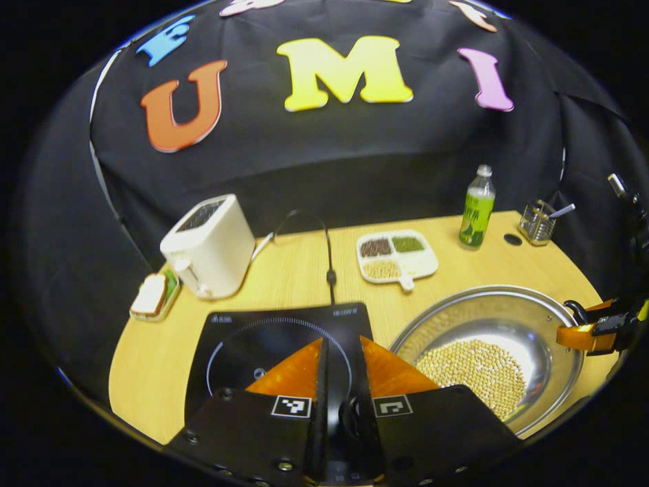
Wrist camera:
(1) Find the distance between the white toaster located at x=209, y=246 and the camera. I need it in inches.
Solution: Around 14.6 in.
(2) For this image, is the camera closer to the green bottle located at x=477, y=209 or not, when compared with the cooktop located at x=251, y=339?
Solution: No
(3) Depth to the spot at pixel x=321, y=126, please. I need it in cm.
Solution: It's roughly 51.4 cm from the lens.
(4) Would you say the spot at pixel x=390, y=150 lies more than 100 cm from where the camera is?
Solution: No
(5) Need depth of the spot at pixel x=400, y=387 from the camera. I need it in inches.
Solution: The spot at pixel x=400, y=387 sits about 3.3 in away.
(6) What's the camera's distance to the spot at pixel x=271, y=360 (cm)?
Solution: About 24.9 cm from the camera.
